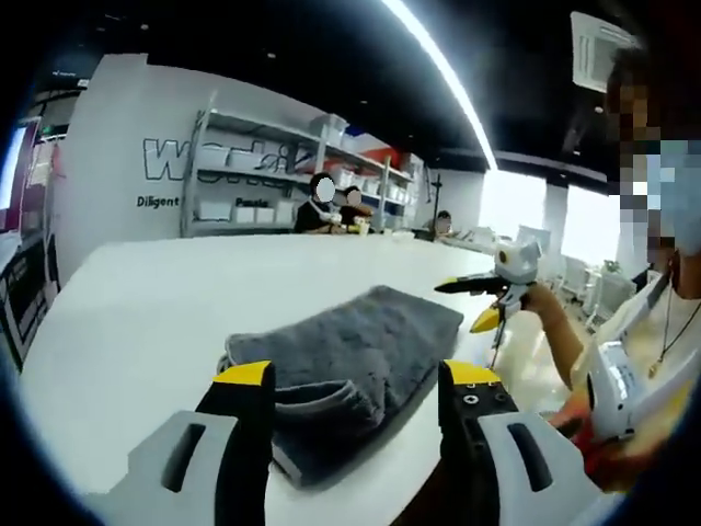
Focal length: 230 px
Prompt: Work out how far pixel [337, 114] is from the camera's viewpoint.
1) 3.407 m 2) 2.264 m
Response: 1

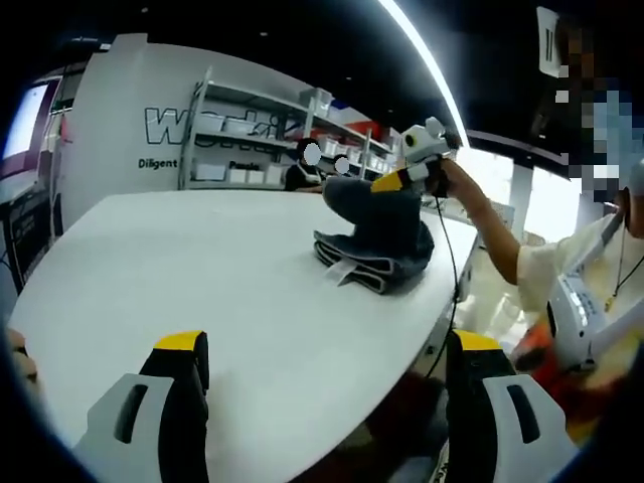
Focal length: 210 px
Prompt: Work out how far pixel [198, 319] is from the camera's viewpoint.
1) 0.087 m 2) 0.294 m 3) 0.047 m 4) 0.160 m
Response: 4

